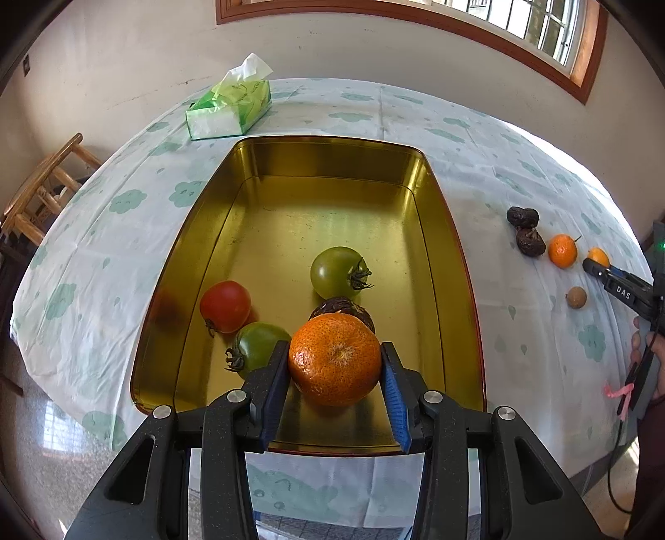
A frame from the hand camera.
I wonder if pixel x=283, y=141 is further away from the camera than pixel x=527, y=393. -> yes
I'm trying to tell which is farther from the camera, pixel x=188, y=185 or pixel x=488, y=316. -> pixel x=188, y=185
From this vantage point, how far off is pixel x=484, y=276? Report lengths in cm. -> about 19.5 cm
Which has more distance from the camera: pixel x=258, y=471 or pixel x=158, y=179? -> pixel x=158, y=179
If you measured straight from pixel x=283, y=141 to pixel x=484, y=276 with a ruler, what would you get? Report lengths in cm. -> about 21.8 cm
